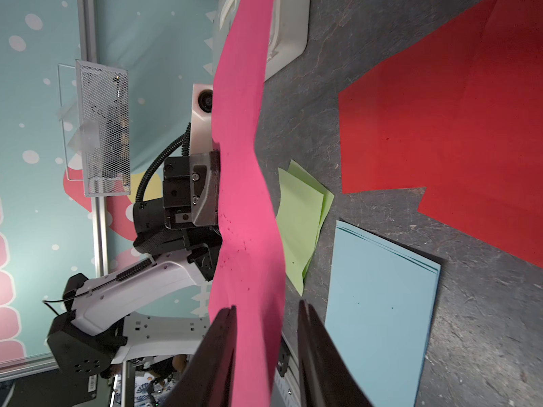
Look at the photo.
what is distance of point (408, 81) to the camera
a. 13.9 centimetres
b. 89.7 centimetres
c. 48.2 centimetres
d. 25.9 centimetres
d
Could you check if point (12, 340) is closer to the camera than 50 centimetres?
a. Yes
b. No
b
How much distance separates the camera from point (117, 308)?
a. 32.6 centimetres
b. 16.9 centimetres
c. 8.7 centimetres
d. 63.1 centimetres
a
